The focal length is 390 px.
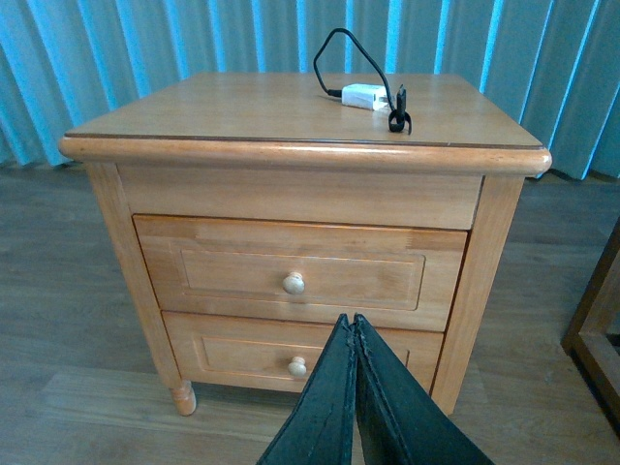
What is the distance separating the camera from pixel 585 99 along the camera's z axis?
1263 mm

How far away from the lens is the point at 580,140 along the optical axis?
1326 mm

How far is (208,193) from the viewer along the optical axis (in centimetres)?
41.0

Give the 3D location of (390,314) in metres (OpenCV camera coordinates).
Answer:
(0.098, 0.094, 0.469)

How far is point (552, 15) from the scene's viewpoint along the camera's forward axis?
46.30 inches

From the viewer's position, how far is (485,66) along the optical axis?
1.244m

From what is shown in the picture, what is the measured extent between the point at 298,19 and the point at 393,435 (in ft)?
4.444

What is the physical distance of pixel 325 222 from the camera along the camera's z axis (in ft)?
1.355

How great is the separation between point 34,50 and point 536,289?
174.2cm

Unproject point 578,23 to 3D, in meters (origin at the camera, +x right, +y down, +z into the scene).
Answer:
(0.800, -0.637, 1.140)

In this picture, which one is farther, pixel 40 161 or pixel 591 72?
pixel 40 161

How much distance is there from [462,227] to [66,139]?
1.360ft

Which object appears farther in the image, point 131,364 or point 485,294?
point 131,364

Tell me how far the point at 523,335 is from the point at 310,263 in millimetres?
586

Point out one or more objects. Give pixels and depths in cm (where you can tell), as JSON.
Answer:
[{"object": "white plug adapter", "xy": [367, 96], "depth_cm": 45.2}, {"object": "looping black cable", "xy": [339, 53]}, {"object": "drawer", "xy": [301, 274], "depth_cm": 45.2}]

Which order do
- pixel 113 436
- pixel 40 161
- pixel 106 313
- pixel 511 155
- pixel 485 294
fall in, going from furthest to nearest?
pixel 40 161
pixel 106 313
pixel 113 436
pixel 485 294
pixel 511 155

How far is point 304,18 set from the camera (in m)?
1.206

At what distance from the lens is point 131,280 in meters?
0.490
